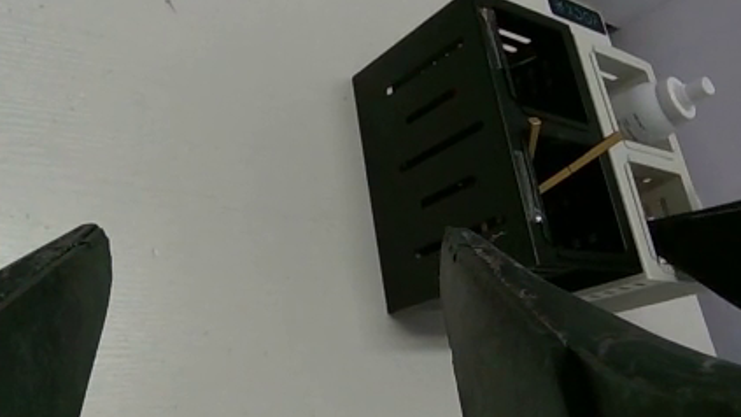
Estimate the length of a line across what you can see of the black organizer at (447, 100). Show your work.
True span ≈ 16.2 cm
Opposite edges: (367, 164), (599, 128)
Span in pixels = √((599 - 367)² + (164 - 128)²) = 235 px
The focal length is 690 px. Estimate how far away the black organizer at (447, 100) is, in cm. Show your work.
Distance = focal length · true span / span in pixels = 690 · 16.2 / 235 = 47.6 cm
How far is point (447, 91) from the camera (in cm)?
45.8
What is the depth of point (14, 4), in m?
0.41
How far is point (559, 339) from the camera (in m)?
0.08
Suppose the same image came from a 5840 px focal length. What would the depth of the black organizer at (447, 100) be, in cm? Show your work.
Distance = focal length · true span / span in pixels = 5840 · 16.2 / 235 = 402.6 cm
